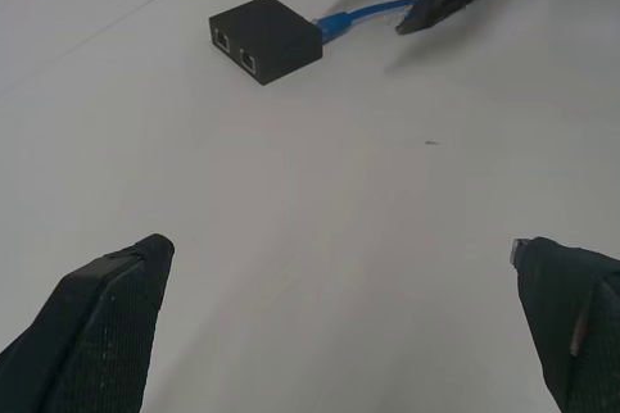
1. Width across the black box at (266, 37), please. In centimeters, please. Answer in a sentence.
A gripper closing on the black box at (266, 37) needs an opening of about 5.0 cm.
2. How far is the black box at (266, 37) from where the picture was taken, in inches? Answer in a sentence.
The estimated depth of the black box at (266, 37) from the camera is 11.3 in.
